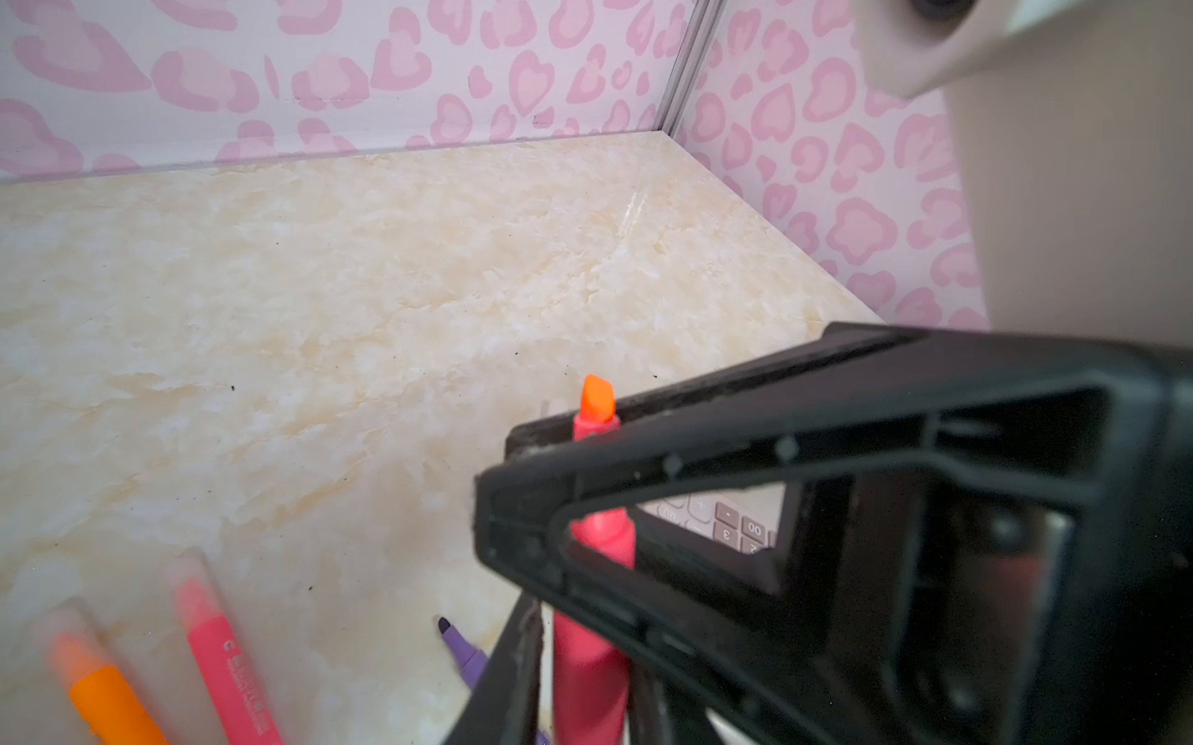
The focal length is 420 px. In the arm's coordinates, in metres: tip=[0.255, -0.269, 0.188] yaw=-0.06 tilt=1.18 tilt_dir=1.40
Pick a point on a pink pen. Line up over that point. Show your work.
Pink pen: at (225, 671)
Going straight down, the gripper lands at: (577, 613)
Gap right in the picture ~ -0.126 m
Gap up in the picture ~ 0.006 m, ignoring height (the point only appears below the landing spot because of the viewpoint)
Picture right, in the arm's axes = (cos(yaw), sin(yaw)) = (cos(-0.06), sin(-0.06)) = (0.998, -0.060)
Picture up, in the arm's axes = (-sin(yaw), cos(yaw)) = (0.060, 0.998)
Move = gap right * picture right + gap up * picture up = -0.126 * (0.998, -0.060) + 0.006 * (0.060, 0.998) = (-0.125, 0.014) m
Goal = tip + move = (0.255, -0.269) + (-0.125, 0.014) = (0.130, -0.255) m
Distance to move = sqrt((-0.125)**2 + 0.014**2) = 0.126 m
Already lined up (within 0.02 m)? 0.126 >= 0.02, so no
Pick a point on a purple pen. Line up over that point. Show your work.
Purple pen: at (470, 658)
Going straight down, the gripper lands at: (577, 613)
Gap right in the picture ~ -0.014 m
Gap up in the picture ~ 0.015 m, ignoring height (the point only appears below the landing spot because of the viewpoint)
Picture right, in the arm's axes = (cos(yaw), sin(yaw)) = (cos(-0.06), sin(-0.06)) = (0.998, -0.060)
Picture up, in the arm's axes = (-sin(yaw), cos(yaw)) = (0.060, 0.998)
Move = gap right * picture right + gap up * picture up = -0.014 * (0.998, -0.060) + 0.015 * (0.060, 0.998) = (-0.013, 0.016) m
Goal = tip + move = (0.255, -0.269) + (-0.013, 0.016) = (0.242, -0.253) m
Distance to move = sqrt((-0.013)**2 + 0.016**2) = 0.021 m
Already lined up (within 0.02 m)? 0.021 >= 0.02, so no
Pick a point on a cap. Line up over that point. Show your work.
Cap: at (196, 603)
Going straight down, the gripper lands at: (577, 613)
Gap right in the picture ~ -0.151 m
Gap up in the picture ~ 0.033 m
Picture right, in the arm's axes = (cos(yaw), sin(yaw)) = (cos(-0.06), sin(-0.06)) = (0.998, -0.060)
Picture up, in the arm's axes = (-sin(yaw), cos(yaw)) = (0.060, 0.998)
Move = gap right * picture right + gap up * picture up = -0.151 * (0.998, -0.060) + 0.033 * (0.060, 0.998) = (-0.149, 0.042) m
Goal = tip + move = (0.255, -0.269) + (-0.149, 0.042) = (0.106, -0.227) m
Distance to move = sqrt((-0.149)**2 + 0.042**2) = 0.155 m
Already lined up (within 0.02 m)? 0.155 >= 0.02, so no
